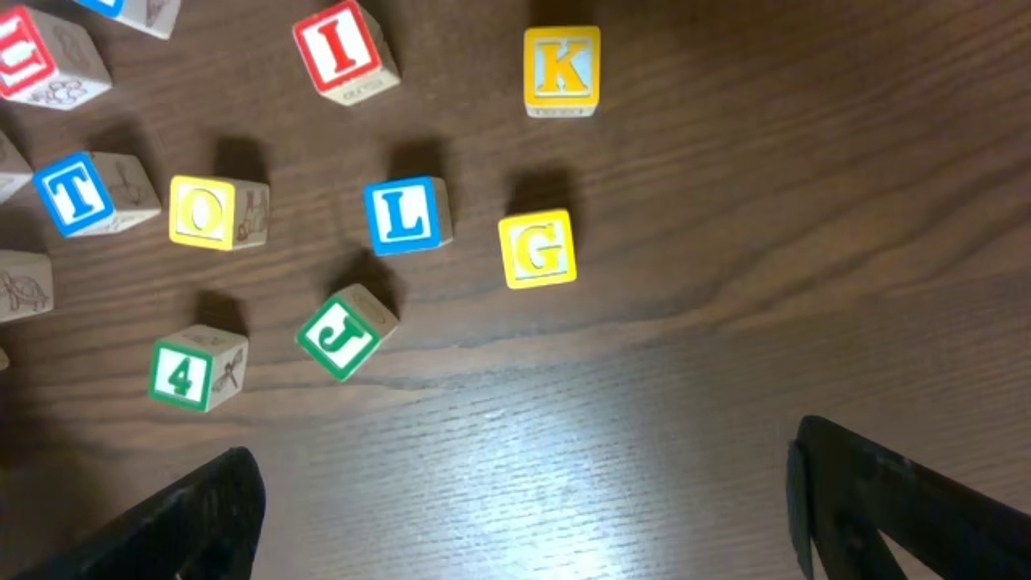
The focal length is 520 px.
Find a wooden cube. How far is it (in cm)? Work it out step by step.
Location: (198, 369)
Edge pixels: (192, 410), (204, 325)
Apparent size = √((204 - 192)² + (410 - 325)²) = 86 px
Real size ≈ 4.2 cm
Distance from the camera = focal length · real size / apparent size = 520 · 4.2 / 86 = 25.4 cm
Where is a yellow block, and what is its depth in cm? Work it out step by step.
Location: (538, 256)
Edge pixels: (532, 212), (543, 284)
Apparent size = √((543 - 532)² + (284 - 212)²) = 73 px
Real size ≈ 3.0 cm
Distance from the camera = focal length · real size / apparent size = 520 · 3.0 / 73 = 21.4 cm
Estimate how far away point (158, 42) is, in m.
0.247
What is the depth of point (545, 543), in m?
0.277
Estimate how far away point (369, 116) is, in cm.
24.6
